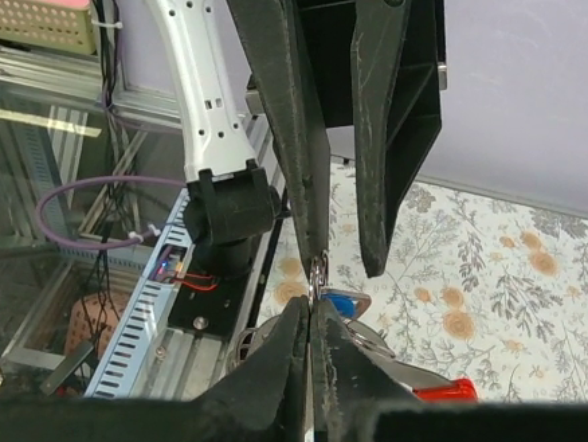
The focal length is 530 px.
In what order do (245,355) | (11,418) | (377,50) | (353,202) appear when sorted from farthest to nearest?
(353,202) > (245,355) > (377,50) > (11,418)

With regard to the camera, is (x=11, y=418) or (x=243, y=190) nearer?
(x=11, y=418)

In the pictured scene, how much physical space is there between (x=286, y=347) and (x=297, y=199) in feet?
0.203

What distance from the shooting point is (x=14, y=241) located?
0.615 m

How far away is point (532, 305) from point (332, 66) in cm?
56.2

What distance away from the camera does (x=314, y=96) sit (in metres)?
0.177

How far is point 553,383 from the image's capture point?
57.0 cm

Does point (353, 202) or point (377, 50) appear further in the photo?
point (353, 202)

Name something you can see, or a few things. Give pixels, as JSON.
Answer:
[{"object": "keyring", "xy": [320, 269]}]

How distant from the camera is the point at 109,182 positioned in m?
0.702

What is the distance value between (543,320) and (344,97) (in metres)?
0.547

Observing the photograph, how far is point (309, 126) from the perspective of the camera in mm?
162

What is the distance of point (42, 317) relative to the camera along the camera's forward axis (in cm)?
55.1

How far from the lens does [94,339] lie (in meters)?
0.542

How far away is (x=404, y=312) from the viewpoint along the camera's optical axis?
613mm

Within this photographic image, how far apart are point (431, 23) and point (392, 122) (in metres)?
0.036

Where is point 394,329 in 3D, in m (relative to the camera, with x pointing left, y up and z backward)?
(-0.115, -0.125, -0.595)

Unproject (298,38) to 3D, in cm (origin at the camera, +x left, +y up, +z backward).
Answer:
(-0.2, 5.5, -16.0)
